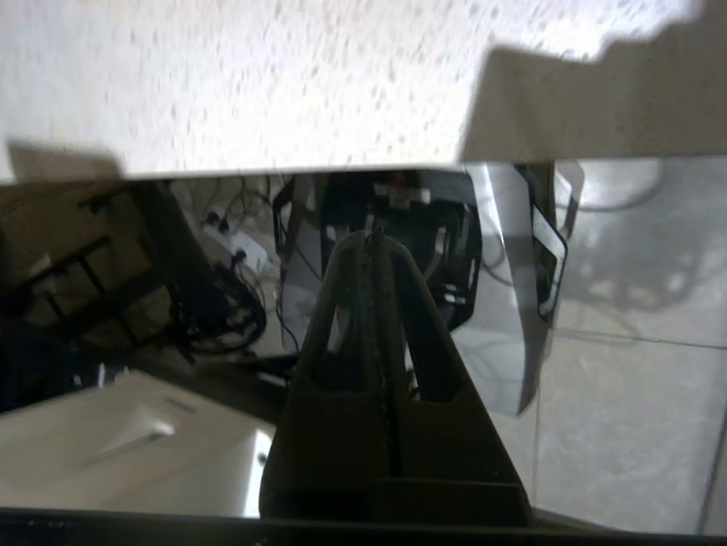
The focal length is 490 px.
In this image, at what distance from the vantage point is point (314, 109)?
9.19 inches

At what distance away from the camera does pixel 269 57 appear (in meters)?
0.230

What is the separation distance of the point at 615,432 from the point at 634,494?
0.490ft

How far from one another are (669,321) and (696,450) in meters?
0.289

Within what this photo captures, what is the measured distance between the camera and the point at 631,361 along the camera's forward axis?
44.34 inches

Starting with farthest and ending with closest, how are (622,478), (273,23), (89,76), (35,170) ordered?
(622,478)
(35,170)
(89,76)
(273,23)

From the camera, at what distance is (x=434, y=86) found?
207 millimetres

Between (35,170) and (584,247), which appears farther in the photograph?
(584,247)

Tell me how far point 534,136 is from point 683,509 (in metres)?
1.268

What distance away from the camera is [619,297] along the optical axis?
110.3 centimetres

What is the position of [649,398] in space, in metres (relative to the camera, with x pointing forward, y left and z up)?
(1.128, -0.627, -0.277)

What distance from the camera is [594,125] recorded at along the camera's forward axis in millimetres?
188

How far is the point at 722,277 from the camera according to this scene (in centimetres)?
101.7

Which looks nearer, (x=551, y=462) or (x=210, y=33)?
(x=210, y=33)

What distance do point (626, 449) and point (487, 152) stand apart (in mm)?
1190

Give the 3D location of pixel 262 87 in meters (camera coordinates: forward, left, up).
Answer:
(0.239, 0.050, 0.091)

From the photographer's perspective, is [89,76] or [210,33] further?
[89,76]

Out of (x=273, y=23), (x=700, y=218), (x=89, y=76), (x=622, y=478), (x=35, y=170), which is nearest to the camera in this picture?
(x=273, y=23)

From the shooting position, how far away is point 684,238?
1026mm

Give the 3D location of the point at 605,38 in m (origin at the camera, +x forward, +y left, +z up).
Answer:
(0.175, -0.083, 0.081)

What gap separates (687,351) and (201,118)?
114.2cm

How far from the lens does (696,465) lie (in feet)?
3.629

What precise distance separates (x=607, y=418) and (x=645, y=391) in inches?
4.06
